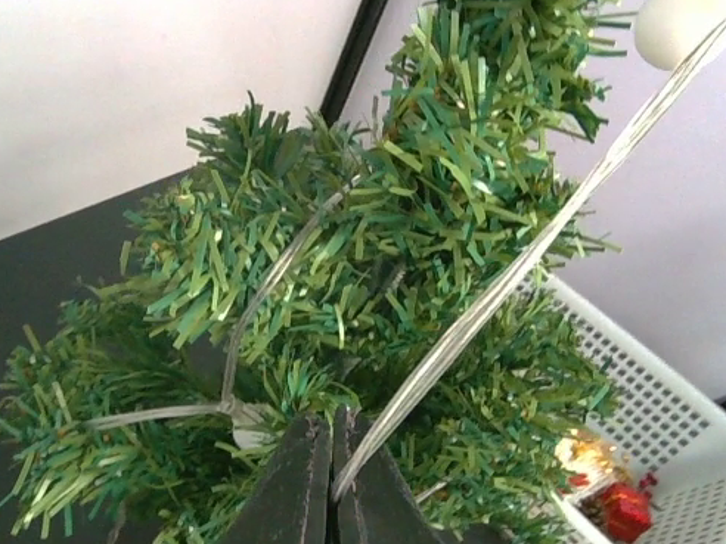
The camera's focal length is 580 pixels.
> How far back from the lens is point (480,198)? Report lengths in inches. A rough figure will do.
6 in
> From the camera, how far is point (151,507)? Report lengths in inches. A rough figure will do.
8 in
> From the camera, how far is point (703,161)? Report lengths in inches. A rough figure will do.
29 in
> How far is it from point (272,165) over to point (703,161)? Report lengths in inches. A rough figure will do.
29 in
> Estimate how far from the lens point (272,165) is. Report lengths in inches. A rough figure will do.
8 in
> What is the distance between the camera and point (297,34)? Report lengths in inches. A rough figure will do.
29 in
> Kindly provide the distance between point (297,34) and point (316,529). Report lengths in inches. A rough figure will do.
30 in
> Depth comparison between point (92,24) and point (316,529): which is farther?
point (92,24)
